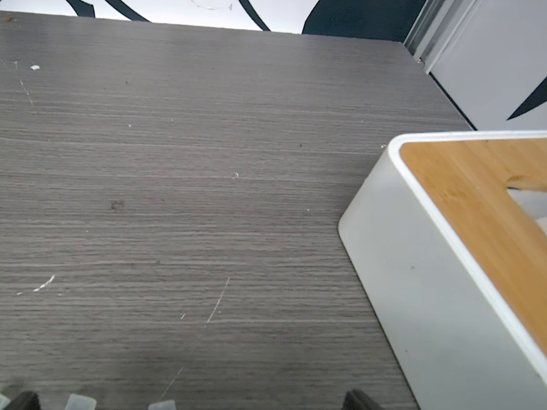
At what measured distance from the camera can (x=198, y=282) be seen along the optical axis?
166 mm

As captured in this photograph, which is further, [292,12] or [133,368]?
[292,12]

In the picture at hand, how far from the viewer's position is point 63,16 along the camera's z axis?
0.329 metres

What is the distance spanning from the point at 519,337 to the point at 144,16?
436 mm

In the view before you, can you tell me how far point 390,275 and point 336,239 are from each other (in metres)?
0.047

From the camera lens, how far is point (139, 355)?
0.134 metres

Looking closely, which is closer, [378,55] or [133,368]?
[133,368]

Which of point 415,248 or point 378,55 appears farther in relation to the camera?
point 378,55

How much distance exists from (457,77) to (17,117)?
484mm

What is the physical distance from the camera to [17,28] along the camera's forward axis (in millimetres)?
292

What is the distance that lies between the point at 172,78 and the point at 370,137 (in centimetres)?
18.8

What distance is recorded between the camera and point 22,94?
0.226m

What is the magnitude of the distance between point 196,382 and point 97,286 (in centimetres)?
6.9

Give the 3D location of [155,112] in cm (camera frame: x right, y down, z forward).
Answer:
(-10.1, -7.4, 25.4)

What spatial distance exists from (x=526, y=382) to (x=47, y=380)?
17.9 centimetres

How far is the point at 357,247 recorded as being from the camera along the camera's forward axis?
0.195 metres

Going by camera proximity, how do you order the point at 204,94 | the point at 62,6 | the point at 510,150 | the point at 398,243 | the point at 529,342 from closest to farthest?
the point at 529,342
the point at 398,243
the point at 510,150
the point at 204,94
the point at 62,6

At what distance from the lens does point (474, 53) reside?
434 millimetres

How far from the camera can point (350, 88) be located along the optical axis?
356 mm

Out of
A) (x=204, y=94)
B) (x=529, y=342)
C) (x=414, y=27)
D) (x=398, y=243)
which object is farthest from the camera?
(x=414, y=27)

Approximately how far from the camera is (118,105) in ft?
0.813

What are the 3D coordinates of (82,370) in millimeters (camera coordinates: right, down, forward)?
(-87, 71, 122)

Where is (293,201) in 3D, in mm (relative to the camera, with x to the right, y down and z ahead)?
(11, -2, 225)
